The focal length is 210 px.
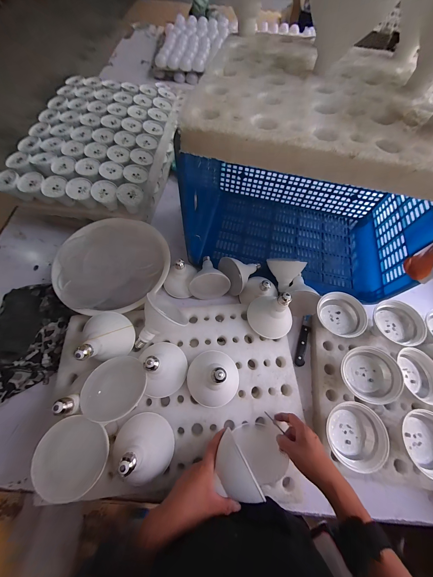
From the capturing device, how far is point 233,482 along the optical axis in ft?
1.09

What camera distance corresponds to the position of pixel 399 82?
0.32m

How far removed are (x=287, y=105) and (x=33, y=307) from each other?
2.204 feet

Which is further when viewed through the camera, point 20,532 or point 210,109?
point 20,532

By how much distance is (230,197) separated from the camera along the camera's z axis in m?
0.79

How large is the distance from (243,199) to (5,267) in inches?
33.01

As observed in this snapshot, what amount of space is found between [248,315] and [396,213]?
54.5 cm

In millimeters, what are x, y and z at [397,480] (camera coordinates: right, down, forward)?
(399, 423, 457)

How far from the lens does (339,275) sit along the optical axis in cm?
67.9

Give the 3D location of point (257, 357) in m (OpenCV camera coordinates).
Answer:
(0.099, 0.168, 0.505)

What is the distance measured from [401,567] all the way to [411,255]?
1.890ft

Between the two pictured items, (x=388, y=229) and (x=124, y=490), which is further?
(x=388, y=229)

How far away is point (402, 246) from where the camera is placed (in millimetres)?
568

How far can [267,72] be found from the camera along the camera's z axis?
30.2cm

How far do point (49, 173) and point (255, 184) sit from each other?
617mm

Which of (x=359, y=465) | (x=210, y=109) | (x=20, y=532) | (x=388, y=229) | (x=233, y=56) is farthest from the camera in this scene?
(x=20, y=532)

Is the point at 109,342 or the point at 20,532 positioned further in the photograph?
the point at 20,532

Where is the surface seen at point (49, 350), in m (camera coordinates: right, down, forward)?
(-0.423, 0.157, 0.527)

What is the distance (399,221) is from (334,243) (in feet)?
0.59

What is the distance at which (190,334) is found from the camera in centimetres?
51.8

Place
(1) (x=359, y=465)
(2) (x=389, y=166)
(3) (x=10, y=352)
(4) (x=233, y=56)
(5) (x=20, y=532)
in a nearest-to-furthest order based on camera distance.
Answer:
(2) (x=389, y=166) → (4) (x=233, y=56) → (1) (x=359, y=465) → (3) (x=10, y=352) → (5) (x=20, y=532)

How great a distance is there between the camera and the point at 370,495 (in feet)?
1.50

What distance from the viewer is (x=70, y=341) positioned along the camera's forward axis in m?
0.51
